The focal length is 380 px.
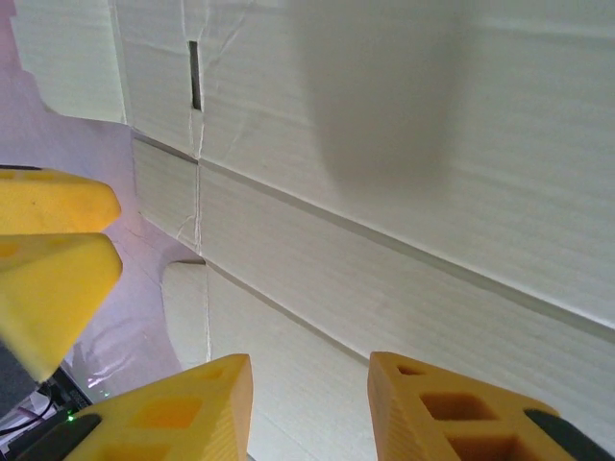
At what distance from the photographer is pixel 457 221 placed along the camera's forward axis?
0.082 meters

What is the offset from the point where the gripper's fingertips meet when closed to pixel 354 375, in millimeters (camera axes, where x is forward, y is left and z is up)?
(26, -15, -10)

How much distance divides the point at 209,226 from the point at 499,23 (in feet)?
0.352

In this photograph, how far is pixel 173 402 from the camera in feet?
0.235

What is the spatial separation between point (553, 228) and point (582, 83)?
2.6cm

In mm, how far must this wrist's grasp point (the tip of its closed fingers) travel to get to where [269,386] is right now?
68

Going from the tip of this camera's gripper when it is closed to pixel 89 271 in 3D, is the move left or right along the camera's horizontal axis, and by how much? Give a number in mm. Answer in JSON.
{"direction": "left", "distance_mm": 64}

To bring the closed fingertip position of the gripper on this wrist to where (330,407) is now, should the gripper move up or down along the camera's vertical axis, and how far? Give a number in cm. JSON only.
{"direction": "down", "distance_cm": 2.7}

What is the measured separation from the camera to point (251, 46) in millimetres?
101

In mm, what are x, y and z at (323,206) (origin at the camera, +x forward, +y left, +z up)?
(104, -6, 7)

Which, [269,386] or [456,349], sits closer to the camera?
[456,349]

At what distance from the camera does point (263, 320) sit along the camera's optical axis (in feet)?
0.456

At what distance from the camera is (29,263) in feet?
0.307

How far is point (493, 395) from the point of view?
68 millimetres

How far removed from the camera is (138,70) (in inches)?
5.36

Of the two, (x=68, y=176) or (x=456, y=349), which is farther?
(x=68, y=176)

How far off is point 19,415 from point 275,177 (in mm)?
465

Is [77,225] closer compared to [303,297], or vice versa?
[303,297]

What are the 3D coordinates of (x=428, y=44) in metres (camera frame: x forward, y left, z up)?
(0.074, -0.025, 0.037)

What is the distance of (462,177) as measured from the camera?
0.078 m

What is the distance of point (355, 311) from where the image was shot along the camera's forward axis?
0.110 meters

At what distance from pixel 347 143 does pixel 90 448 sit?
78 millimetres

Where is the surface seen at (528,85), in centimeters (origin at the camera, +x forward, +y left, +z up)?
(6.6, -4.0, 2.6)

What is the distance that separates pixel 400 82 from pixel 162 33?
8.4 centimetres

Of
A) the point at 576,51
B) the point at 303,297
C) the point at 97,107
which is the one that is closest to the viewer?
the point at 576,51

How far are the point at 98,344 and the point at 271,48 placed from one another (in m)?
0.276

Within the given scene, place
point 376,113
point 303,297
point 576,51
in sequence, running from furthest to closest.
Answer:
point 303,297, point 376,113, point 576,51
